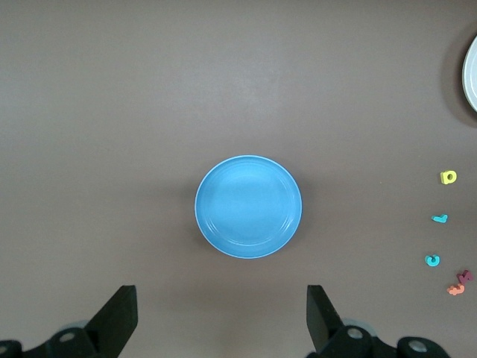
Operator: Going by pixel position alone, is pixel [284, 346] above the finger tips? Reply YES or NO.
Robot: NO
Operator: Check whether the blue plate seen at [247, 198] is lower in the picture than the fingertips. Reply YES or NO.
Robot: NO
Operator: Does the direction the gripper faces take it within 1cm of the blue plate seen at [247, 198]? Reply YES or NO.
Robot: NO
